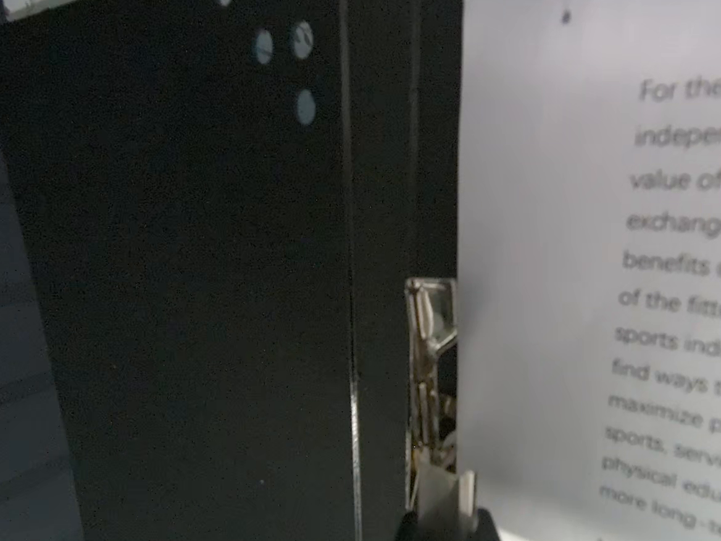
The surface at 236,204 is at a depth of thirteen centimetres.
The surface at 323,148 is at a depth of eleven centimetres.
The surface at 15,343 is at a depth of thirty centimetres.
